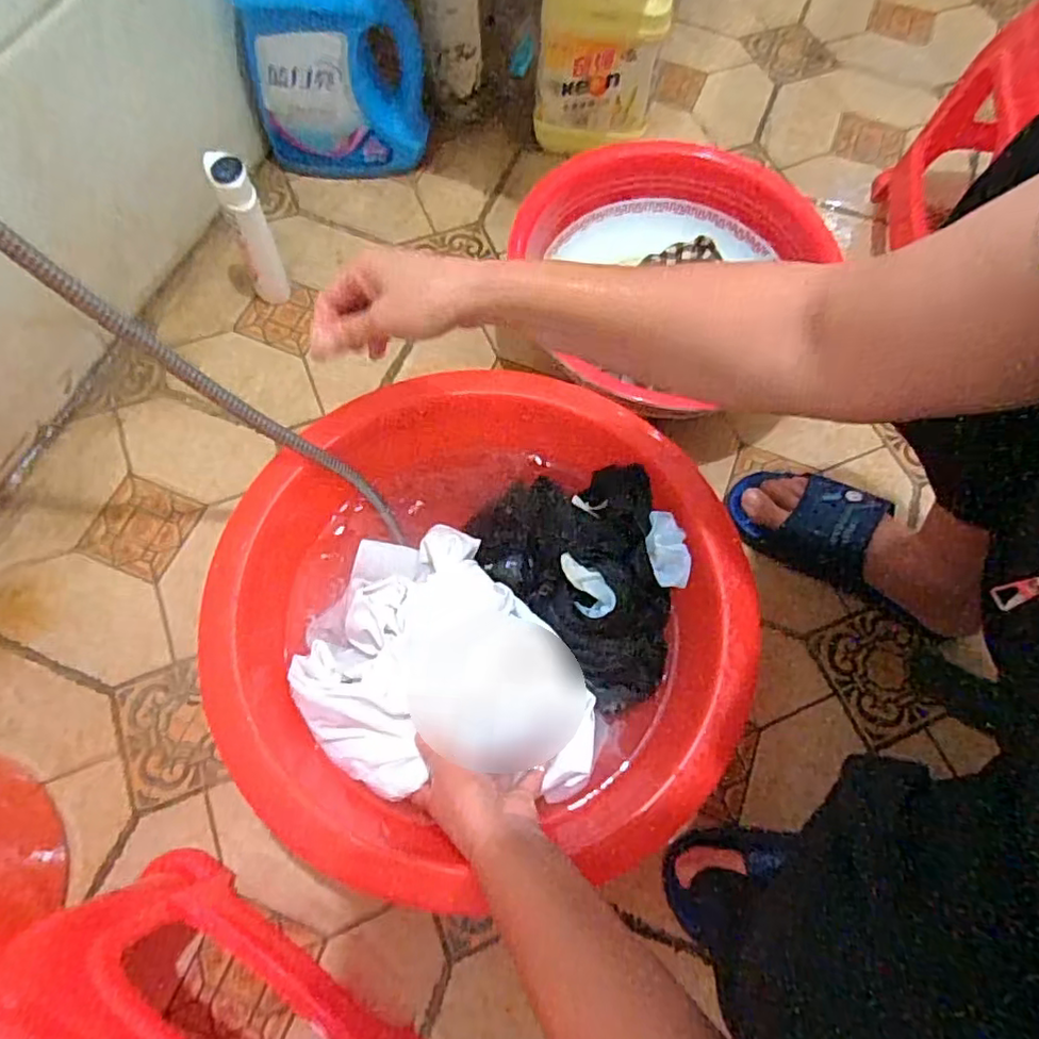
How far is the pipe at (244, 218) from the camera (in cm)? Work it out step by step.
Opposite edges: (217, 150), (282, 303)
Actual size: about 18.5 cm
Apparent size = sqrt((282 - 217)^2 + (303 - 150)^2) = 166 px
Focal length: about 660 px
Depth = focal length * actual size / apparent size = 660 * 18.5 / 166 = 73.6 cm
